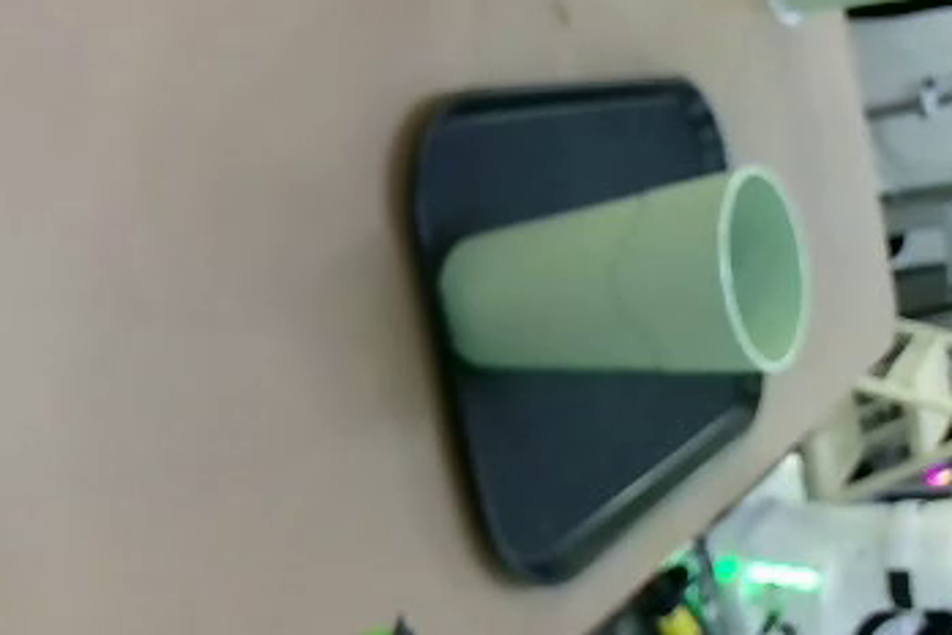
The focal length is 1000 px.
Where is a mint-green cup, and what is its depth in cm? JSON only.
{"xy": [675, 279], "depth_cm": 39.3}
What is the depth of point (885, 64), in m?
2.713
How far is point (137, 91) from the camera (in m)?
0.345
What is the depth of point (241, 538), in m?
0.363
